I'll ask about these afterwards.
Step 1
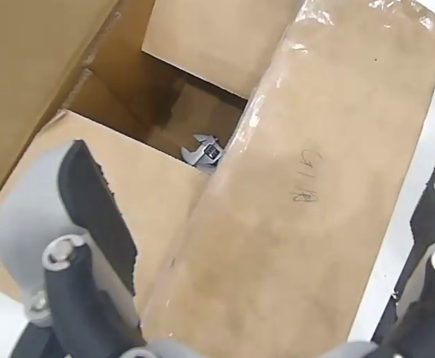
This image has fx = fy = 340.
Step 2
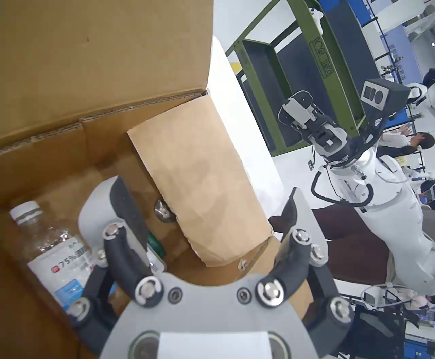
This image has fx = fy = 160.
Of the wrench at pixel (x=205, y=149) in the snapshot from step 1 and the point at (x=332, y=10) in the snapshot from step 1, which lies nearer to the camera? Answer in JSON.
{"result": "point at (x=332, y=10) in the snapshot from step 1"}
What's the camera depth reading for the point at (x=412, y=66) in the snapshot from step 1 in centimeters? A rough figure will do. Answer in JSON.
{"result_cm": 22}
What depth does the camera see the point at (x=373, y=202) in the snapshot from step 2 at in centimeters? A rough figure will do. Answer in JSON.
{"result_cm": 31}
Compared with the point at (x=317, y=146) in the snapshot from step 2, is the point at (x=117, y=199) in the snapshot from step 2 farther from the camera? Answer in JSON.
{"result": false}
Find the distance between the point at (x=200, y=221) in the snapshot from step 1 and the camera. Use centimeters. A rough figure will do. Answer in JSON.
{"result_cm": 21}
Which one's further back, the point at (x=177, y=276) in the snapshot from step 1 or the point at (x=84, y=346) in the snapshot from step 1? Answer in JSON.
{"result": "point at (x=177, y=276) in the snapshot from step 1"}
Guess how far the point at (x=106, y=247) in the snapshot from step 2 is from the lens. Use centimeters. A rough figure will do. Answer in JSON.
{"result_cm": 7}
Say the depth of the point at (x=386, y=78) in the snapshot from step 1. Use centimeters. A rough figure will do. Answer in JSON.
{"result_cm": 22}
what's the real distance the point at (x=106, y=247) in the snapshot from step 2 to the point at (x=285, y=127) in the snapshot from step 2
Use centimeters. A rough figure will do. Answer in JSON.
{"result_cm": 100}
